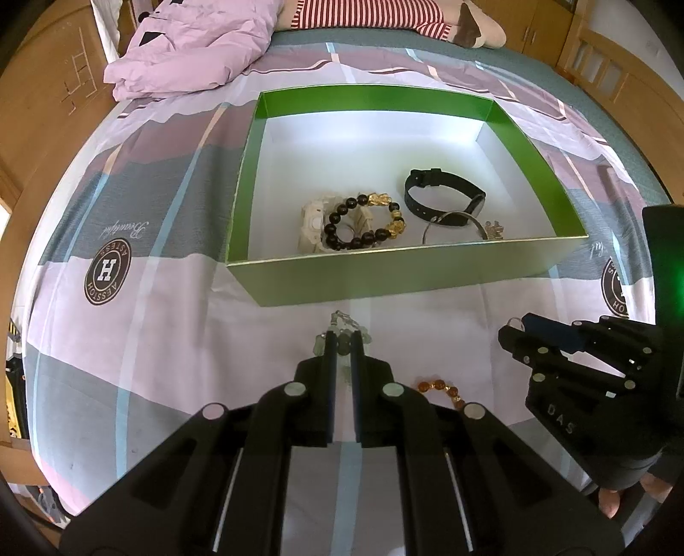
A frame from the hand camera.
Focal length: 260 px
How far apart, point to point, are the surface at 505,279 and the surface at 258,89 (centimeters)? 45.4 cm.
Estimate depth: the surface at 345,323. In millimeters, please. 146 mm.
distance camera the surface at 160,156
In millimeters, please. 279 mm.
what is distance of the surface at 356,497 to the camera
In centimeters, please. 13.3 cm.
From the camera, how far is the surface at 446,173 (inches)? 9.0 in.
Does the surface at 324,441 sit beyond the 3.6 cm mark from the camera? Yes.
